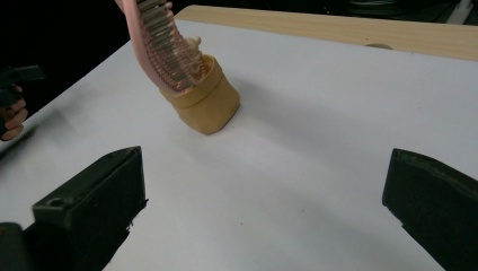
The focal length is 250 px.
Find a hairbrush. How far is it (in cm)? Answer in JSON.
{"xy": [166, 64], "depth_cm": 18.0}
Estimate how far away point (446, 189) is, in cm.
6.6
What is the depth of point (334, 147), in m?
0.258
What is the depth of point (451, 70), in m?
0.267
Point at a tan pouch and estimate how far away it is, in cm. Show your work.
Pixel: (206, 105)
Opposite edges: (181, 117), (226, 80)
Span in pixels = √((226 - 181)² + (117 - 80)²) = 58 px
Actual span ≈ 7.3 cm
Depth = focal length × actual span / span in pixels = 250 × 7.3 / 58 = 31.5 cm
